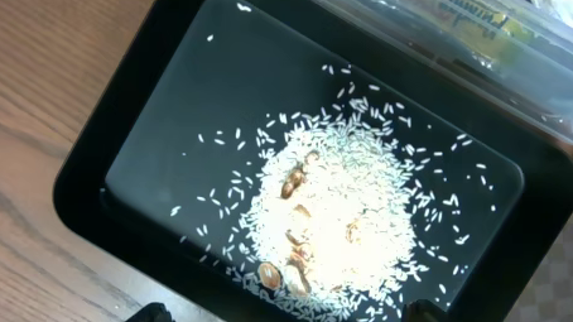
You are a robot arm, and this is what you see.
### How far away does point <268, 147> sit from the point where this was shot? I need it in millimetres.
274

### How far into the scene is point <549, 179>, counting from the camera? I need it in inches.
10.1

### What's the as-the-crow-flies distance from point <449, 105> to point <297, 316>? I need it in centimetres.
17.2

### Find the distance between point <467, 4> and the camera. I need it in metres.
0.196

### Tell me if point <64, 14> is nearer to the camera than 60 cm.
Yes

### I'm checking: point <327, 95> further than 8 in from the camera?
Yes

